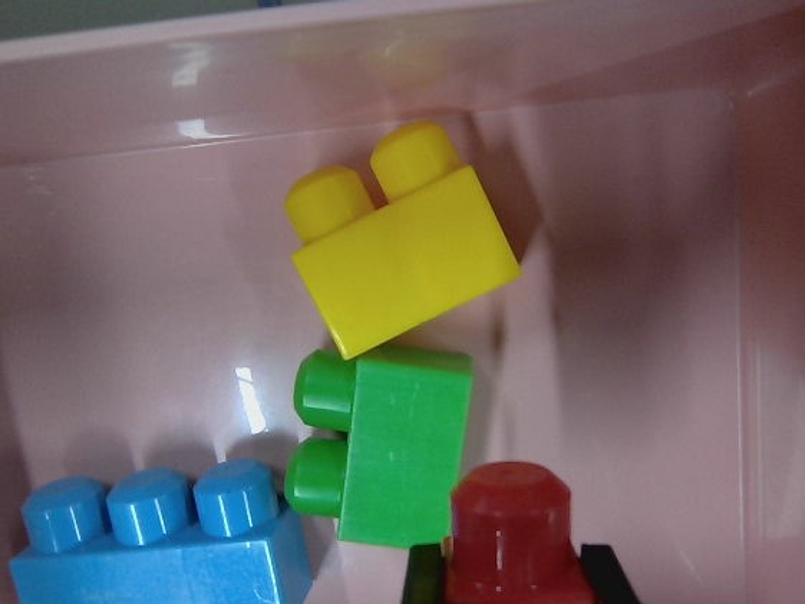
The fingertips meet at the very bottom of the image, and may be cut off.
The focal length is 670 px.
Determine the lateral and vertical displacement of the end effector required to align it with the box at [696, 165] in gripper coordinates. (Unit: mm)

right: 67 millimetres / up: 112 millimetres

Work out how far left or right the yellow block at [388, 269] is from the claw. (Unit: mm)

left: 35 millimetres

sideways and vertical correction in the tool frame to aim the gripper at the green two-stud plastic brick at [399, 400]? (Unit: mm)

left: 32 millimetres / up: 35 millimetres

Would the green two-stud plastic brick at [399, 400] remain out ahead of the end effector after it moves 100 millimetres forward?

no

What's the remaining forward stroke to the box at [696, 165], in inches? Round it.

around 3 inches

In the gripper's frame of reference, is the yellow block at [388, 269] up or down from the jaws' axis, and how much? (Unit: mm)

up: 77 millimetres

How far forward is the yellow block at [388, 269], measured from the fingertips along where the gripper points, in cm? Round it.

around 5 centimetres

